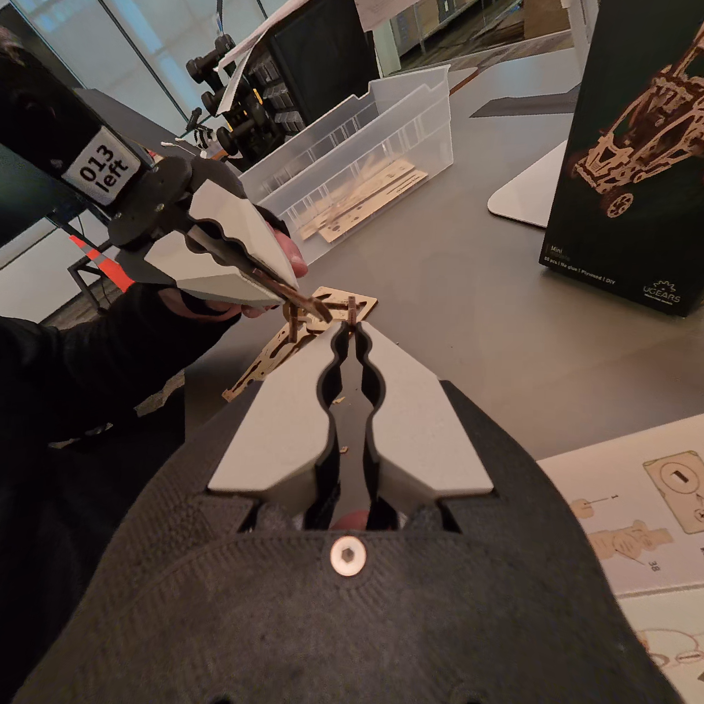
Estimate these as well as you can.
From the camera, the grey table seen at (476, 343) is more distant than the instruction page seen at (629, 533) by 11.3 cm.
Ranking the spot at pixel (506, 107) and the spot at pixel (356, 266) by depth, the farther comes out as the spot at pixel (506, 107).
Of the spot at pixel (387, 176) and the spot at pixel (487, 583), nearest the camera position is the spot at pixel (487, 583).
In this image, the depth of the spot at pixel (354, 388) is roughly 24.6 cm.
Of the spot at pixel (693, 572) and the spot at pixel (146, 249), the one in front from the camera's view is the spot at pixel (693, 572).
